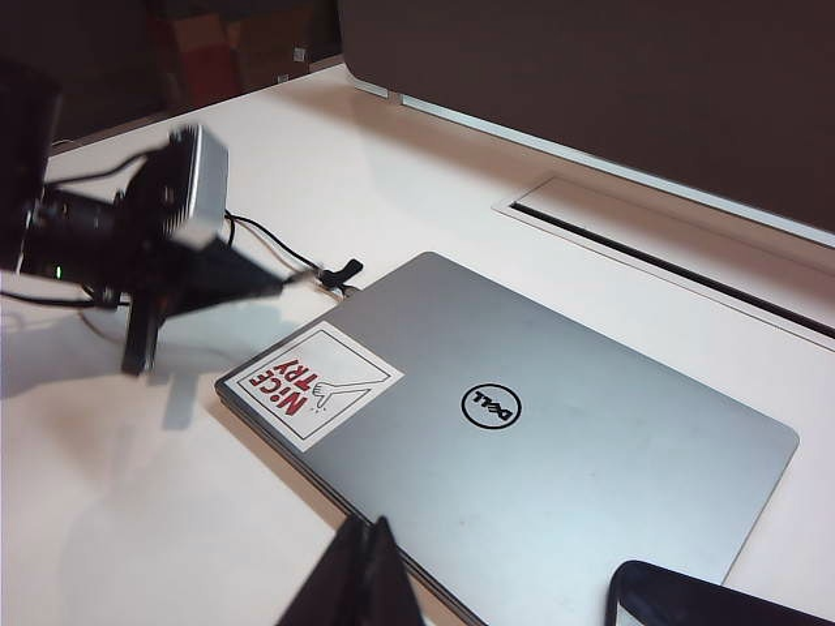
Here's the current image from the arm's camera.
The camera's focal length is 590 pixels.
Relative to the end effector, the phone at x=679, y=599 falls on the right.
In this image, the depth of the phone at x=679, y=599 is roughly 28.8 cm.
